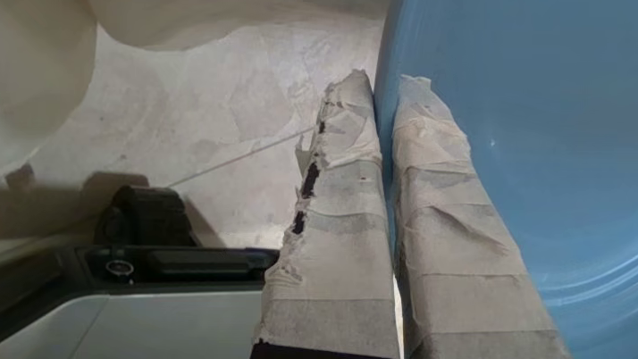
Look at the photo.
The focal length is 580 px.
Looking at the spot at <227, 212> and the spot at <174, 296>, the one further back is the spot at <227, 212>.
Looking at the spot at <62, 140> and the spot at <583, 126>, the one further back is the spot at <62, 140>.
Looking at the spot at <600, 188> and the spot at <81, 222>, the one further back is the spot at <81, 222>.
